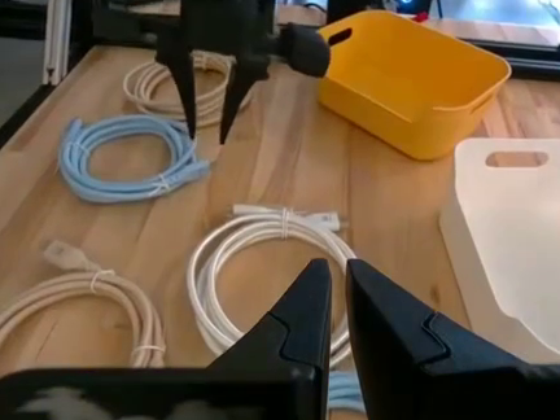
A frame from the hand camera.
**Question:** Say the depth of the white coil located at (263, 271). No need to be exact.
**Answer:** Close to 35 cm.

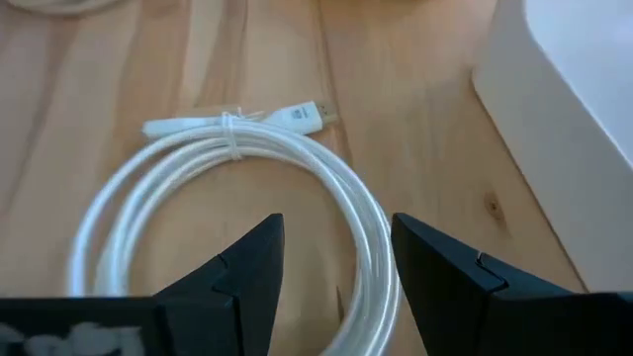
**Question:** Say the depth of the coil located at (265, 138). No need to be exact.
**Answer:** Close to 17 cm.

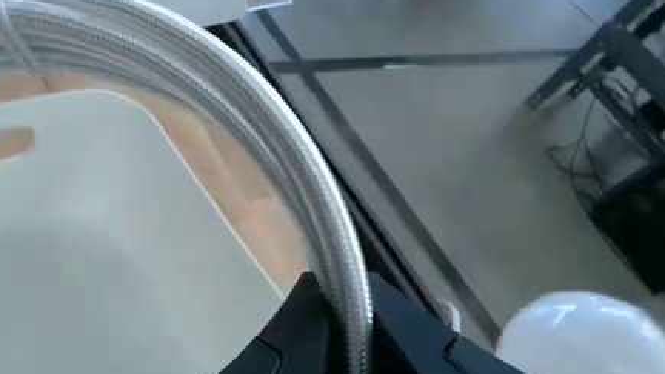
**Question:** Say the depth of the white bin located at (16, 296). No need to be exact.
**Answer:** Close to 21 cm.

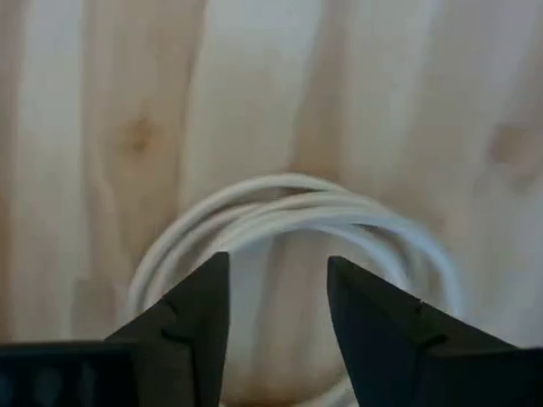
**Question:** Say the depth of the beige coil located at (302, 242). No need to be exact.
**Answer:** Close to 17 cm.

